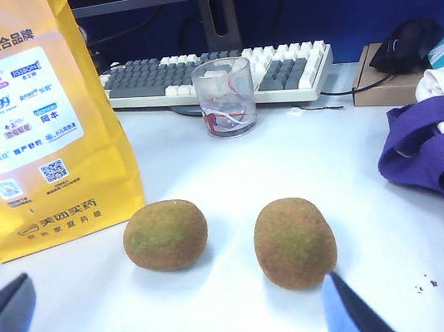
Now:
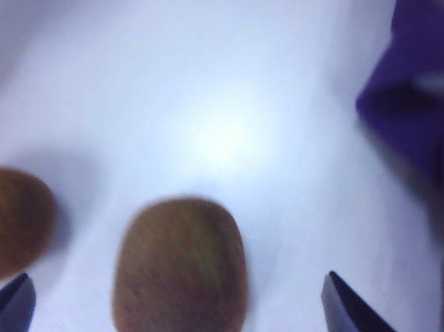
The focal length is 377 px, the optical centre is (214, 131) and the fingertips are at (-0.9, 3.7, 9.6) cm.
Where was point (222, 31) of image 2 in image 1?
[288, 150]
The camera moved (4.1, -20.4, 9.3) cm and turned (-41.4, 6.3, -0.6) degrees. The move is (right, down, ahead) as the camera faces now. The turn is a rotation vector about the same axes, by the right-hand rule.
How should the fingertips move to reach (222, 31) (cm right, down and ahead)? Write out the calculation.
In image 1: (288, 150)
Lens distortion: small
Without the rotation = (288, 150) rotated by (41.4, -6.3, 0.6) degrees = (259, -166)
Disparity in y = -166 − 31 = -197 px
Pixels from centre = -166 − 131 = -297 px
Depth = (focal length × move down − pixels from centre × move ahead) / disparity = (377 × (-20.4) − (-297) × 9.3) / (-197) = (-7690.8 − (-2762.1)) / (-197) = -4928.7 / (-197) = 25.0 cm
Right of the camera = (x − centre x) × depth / focal length = (222 − 214) × 25.0 / 377 = 0.5 cm
Down from the camera = (y − centre y) × depth / focal length = (31 − 131) × 25.0 / 377 = -6.6 cm
From the fingertips = (right, down, depth) − fingertips = (0.5, -6.6, 25.0) − (-0.9, 3.7, 9.6) = (1.4, -10.3, 15.4) cm
Between the fingers? no
